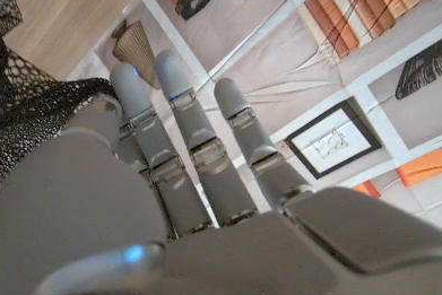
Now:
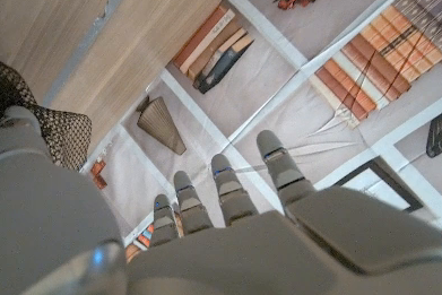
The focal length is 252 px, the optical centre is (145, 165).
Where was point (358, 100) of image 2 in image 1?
[343, 35]
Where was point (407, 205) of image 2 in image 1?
[368, 145]
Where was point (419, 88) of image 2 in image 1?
[403, 25]
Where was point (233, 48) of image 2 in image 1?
out of view
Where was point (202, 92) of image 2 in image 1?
[185, 17]
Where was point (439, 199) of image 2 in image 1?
[397, 140]
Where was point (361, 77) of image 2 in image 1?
[349, 10]
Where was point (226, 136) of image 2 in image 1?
[207, 70]
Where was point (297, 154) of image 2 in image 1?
[276, 92]
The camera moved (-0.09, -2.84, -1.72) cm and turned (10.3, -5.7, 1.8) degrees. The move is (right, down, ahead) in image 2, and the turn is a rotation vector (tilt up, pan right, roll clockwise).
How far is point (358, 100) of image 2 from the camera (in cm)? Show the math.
In image 1: (343, 35)
Lens distortion: small, but non-square pixels can throw off triangulation
Estimated depth ≈ 39.5 cm
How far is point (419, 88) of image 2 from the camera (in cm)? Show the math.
In image 1: (403, 25)
Lens distortion: small, but non-square pixels can throw off triangulation
Estimated depth ≈ 36.5 cm
